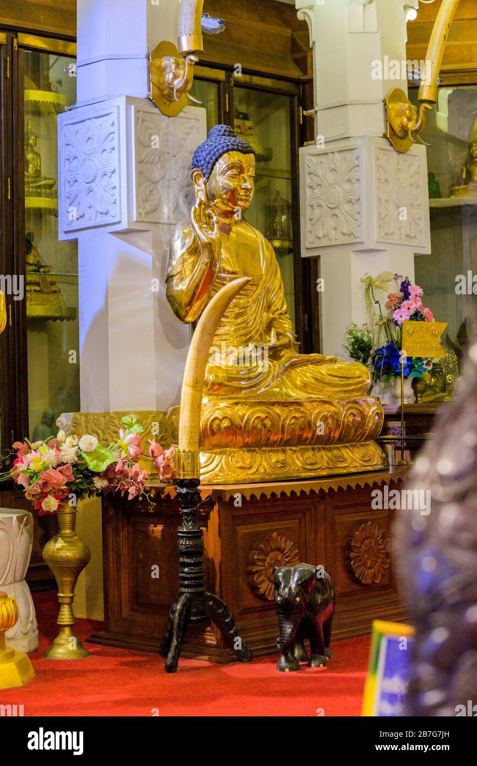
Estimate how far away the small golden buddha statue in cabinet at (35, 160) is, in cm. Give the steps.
Endpoints: (29, 119), (29, 191)
Physical span: about 37.2 cm
Span in the image = 191 - 119 = 72 px
Focal length: about 1040 px
Distance = focal length * physical span / span in the image = 1040 * 37.2 / 72 = 537.3 cm
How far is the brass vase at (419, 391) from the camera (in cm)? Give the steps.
Endpoints: (418, 377), (420, 403)
Physical span: about 13.9 cm
Span in the image = sqrt((420 - 418)^2 + (403 - 377)^2) = 26 px
Distance = focal length * physical span / span in the image = 1040 * 13.9 / 26 = 556.0 cm
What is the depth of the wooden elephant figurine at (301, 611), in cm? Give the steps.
Endpoints: (305, 563), (309, 666)
Physical span: about 33.4 cm
Span in the image = sqrt((309 - 305)^2 + (666 - 563)^2) = 103 px
Distance = focal length * physical span / span in the image = 1040 * 33.4 / 103 = 337.2 cm
